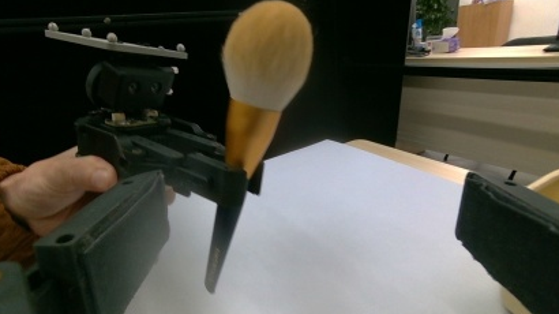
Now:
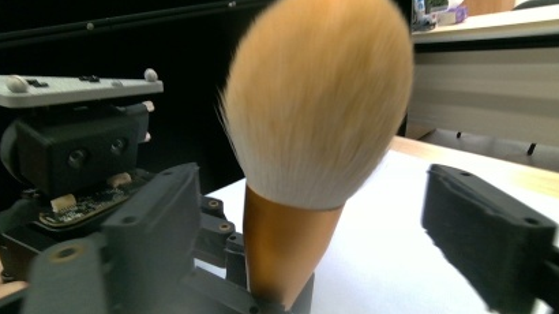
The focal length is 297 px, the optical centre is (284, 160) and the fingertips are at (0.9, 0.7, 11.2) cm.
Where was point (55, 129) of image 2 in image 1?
[124, 68]
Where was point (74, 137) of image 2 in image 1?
[134, 73]
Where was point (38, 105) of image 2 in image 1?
[121, 51]
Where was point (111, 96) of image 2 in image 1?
[157, 54]
